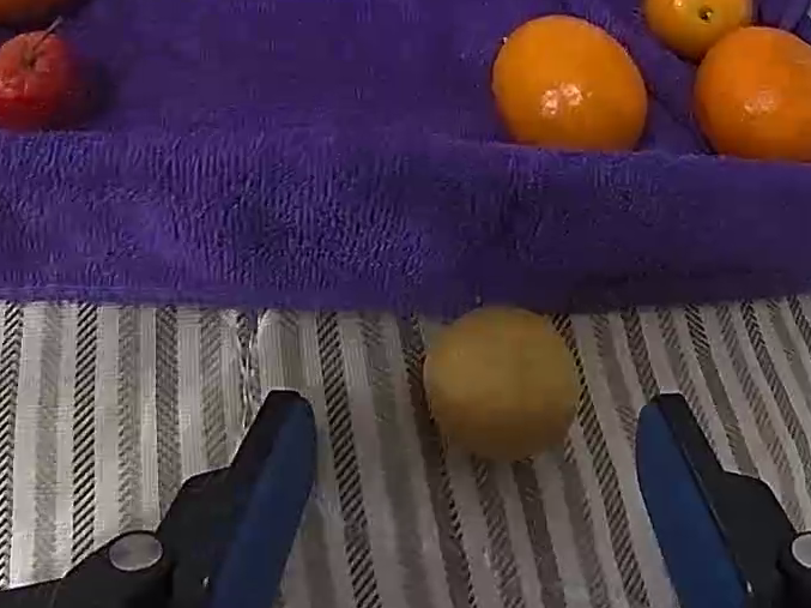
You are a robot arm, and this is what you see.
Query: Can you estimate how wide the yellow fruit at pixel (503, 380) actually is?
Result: It's about 2.6 cm across.
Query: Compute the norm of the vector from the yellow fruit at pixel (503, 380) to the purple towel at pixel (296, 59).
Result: Estimated: 9.4 cm.
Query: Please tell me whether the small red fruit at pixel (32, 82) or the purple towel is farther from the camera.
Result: The purple towel is farther.
